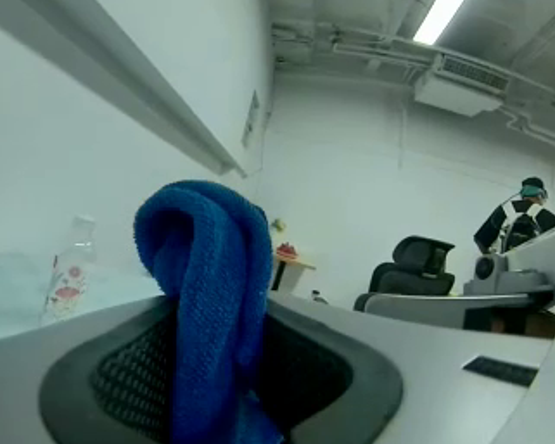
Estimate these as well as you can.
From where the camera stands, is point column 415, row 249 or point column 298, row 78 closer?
That's point column 415, row 249.
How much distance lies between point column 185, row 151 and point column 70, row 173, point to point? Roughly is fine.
Somewhere around 0.9 m.
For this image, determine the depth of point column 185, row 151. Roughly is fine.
The depth is 1.5 m.
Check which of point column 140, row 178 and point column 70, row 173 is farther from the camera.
I'd go with point column 140, row 178.
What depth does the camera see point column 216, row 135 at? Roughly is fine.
Roughly 1.6 m from the viewpoint.
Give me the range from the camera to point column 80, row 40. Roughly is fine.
Depth: 0.5 m.
